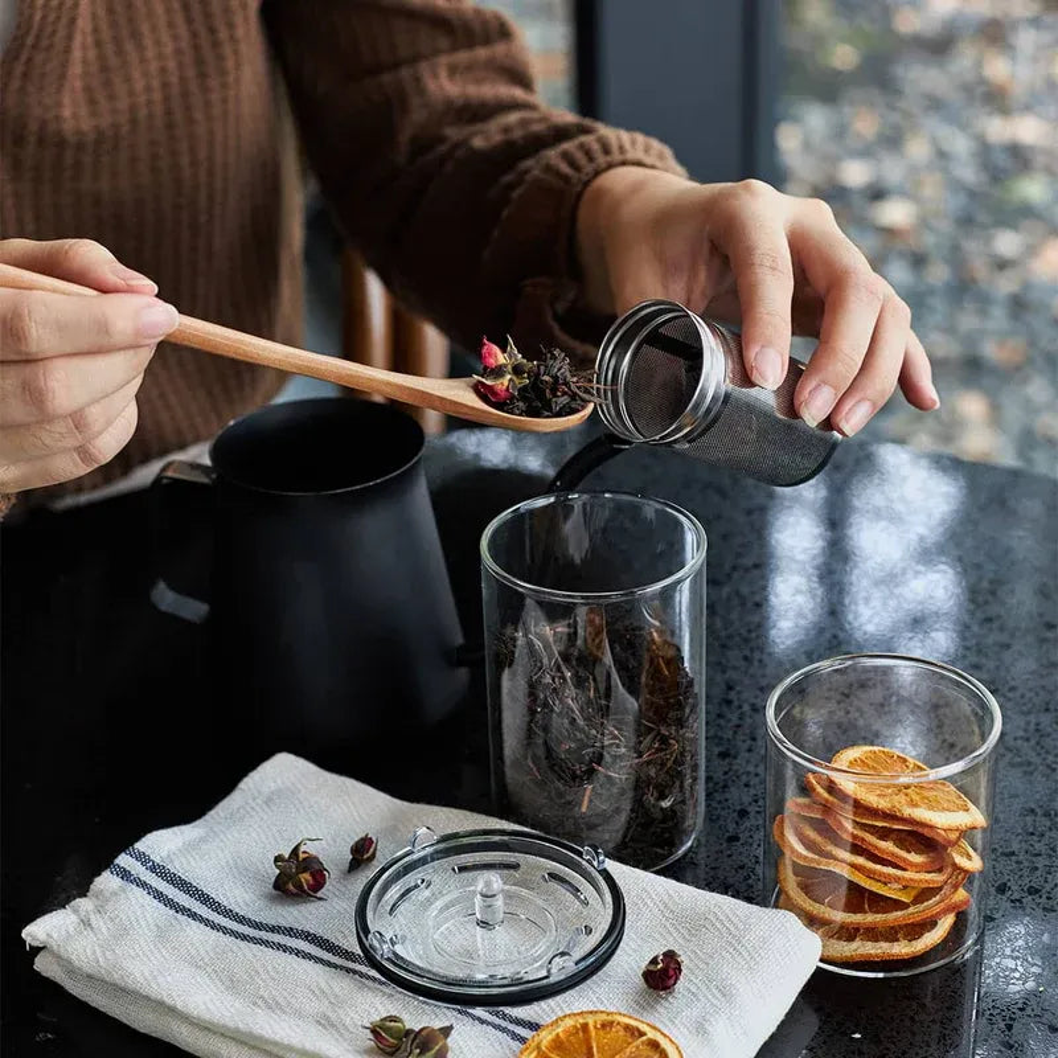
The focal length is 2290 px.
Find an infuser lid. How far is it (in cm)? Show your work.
Position in the image: (491, 917)
Endpoints: (356, 922), (623, 911)
Span in the image = sqrt((623 - 356)**2 + (922 - 911)**2) = 267 px
True span ~ 8.5 cm
Distance from the camera = focal length * true span / span in the image = 2290 * 8.5 / 267 = 72.9 cm
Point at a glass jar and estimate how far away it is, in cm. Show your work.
Position in the image: (598, 672)
Endpoints: (582, 492), (614, 857)
Span in the image = sqrt((614 - 582)**2 + (857 - 492)**2) = 366 px
True span ~ 12.4 cm
Distance from the camera = focal length * true span / span in the image = 2290 * 12.4 / 366 = 77.6 cm
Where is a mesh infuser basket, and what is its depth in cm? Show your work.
Position in the image: (702, 396)
Endpoints: (605, 340), (824, 464)
Span in the image = sqrt((824 - 605)**2 + (464 - 340)**2) = 252 px
True span ~ 9.0 cm
Distance from the camera = focal length * true span / span in the image = 2290 * 9.0 / 252 = 81.8 cm
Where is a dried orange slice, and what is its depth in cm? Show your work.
Position in the image: (862, 901)
Endpoints: (780, 888), (968, 906)
Span in the image = sqrt((968 - 780)**2 + (906 - 888)**2) = 189 px
True span ~ 6.0 cm
Distance from the camera = focal length * true span / span in the image = 2290 * 6.0 / 189 = 72.7 cm
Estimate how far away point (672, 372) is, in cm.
81.9
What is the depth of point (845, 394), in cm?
84.8
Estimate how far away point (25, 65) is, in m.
1.045
